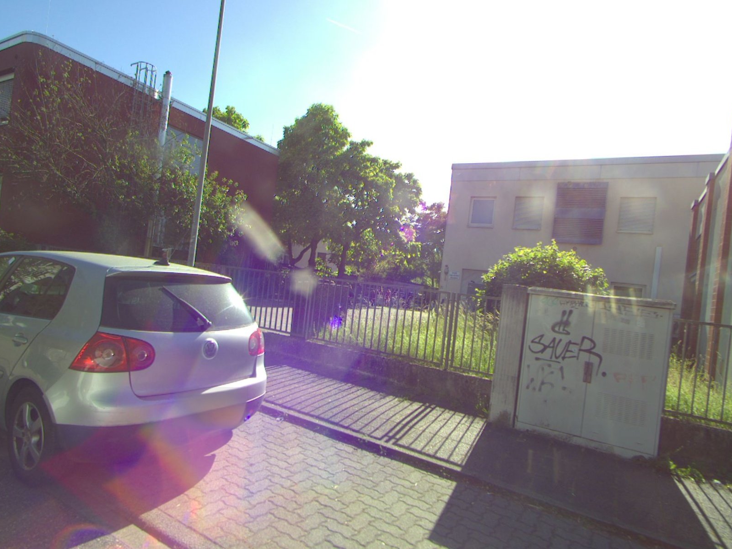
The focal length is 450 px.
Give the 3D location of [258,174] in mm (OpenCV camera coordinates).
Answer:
(-6422, -5698, 26914)

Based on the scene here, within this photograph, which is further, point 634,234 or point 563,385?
point 634,234

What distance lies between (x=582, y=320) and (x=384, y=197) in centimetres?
2610

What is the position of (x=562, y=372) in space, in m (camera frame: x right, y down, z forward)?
(2.13, 1.03, 4.93)

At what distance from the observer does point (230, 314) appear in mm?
3528

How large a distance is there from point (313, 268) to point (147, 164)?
1615 centimetres

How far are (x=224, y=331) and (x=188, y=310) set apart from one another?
1.04 ft

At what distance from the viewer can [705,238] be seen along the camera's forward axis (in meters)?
10.7

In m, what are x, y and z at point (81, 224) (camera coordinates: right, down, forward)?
(-11.78, -1.99, 18.48)

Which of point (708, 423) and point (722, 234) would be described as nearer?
point (708, 423)

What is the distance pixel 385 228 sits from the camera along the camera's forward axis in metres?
30.0

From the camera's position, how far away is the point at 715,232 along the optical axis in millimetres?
10122

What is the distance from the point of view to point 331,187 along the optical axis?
28051 millimetres

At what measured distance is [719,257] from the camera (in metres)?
8.99

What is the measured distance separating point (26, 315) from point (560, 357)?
16.1 ft

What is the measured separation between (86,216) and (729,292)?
21073mm

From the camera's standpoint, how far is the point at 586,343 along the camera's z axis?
4.79 meters

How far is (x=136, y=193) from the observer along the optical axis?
17.8 metres

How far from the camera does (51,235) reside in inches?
693

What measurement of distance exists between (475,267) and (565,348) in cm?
1854

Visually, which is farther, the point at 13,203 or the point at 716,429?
the point at 13,203

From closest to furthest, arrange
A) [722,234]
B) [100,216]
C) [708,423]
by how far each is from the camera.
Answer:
[708,423]
[722,234]
[100,216]

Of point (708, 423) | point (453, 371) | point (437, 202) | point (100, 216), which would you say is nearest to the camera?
point (708, 423)
